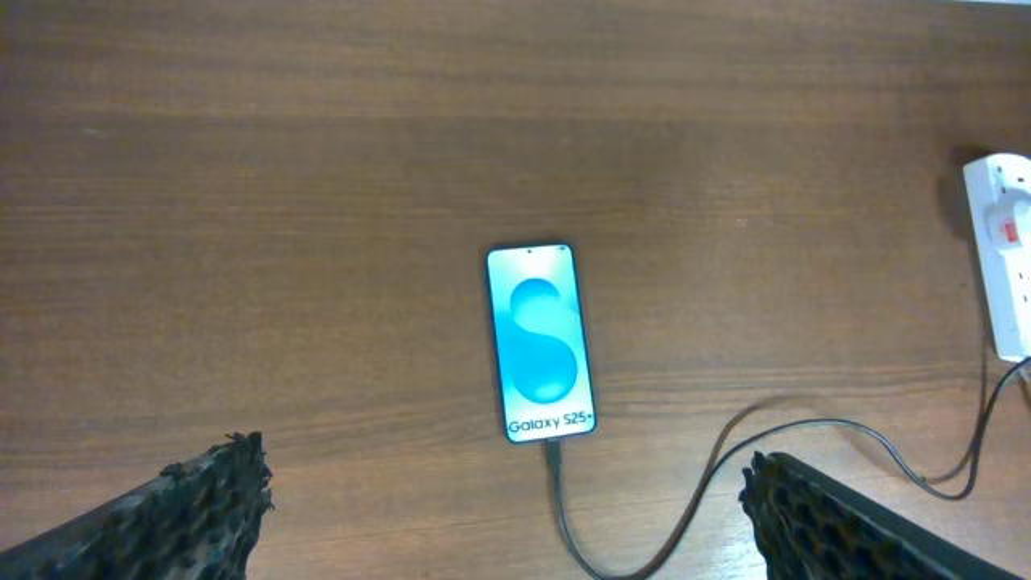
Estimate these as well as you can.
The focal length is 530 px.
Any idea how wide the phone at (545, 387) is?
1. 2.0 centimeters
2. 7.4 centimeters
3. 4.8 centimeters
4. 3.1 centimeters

2. 7.4 centimeters

